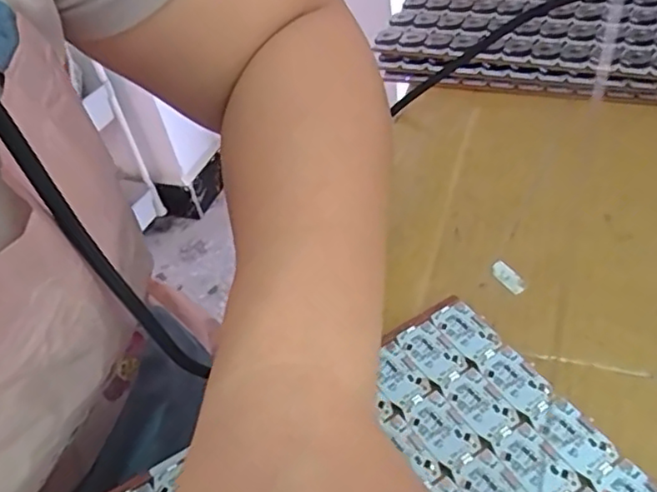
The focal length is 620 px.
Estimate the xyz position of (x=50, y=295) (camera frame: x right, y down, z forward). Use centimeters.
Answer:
(-8.5, 1.6, 19.6)

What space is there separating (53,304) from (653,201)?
279 millimetres

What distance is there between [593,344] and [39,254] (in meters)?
0.21

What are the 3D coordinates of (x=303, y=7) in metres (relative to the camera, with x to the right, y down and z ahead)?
(-0.010, -0.105, 0.278)

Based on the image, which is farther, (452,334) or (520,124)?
(520,124)

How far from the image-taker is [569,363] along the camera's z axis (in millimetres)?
250

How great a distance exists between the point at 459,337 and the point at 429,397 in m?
0.03

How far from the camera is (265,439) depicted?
0.519 ft

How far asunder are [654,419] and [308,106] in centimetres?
18.0

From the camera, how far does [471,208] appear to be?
0.33 meters

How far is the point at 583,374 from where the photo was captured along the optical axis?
246 mm

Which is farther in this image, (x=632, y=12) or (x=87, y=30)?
(x=632, y=12)

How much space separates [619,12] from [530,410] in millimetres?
331

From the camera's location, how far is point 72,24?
0.804ft

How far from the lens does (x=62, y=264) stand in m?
0.20

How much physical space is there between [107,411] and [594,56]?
0.35m

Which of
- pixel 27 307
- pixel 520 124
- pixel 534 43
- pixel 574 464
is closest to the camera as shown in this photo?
pixel 27 307

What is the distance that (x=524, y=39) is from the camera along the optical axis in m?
0.42

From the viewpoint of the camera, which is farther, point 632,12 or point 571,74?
point 632,12

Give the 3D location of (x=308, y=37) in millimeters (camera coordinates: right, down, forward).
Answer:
(-8, -90, 272)

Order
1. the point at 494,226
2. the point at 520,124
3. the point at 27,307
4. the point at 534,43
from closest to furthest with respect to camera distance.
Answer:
the point at 27,307 < the point at 494,226 < the point at 520,124 < the point at 534,43

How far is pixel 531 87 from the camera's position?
15.65 inches

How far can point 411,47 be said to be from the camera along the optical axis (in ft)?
1.41
